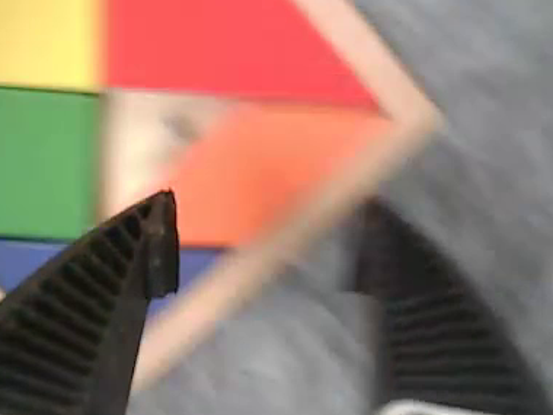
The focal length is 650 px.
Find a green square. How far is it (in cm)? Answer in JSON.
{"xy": [19, 147], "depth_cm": 15.7}
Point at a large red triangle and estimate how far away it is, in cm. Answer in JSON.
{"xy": [201, 22], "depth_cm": 15.9}
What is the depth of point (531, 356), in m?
0.185
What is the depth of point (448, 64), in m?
0.172
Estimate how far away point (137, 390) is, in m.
0.176
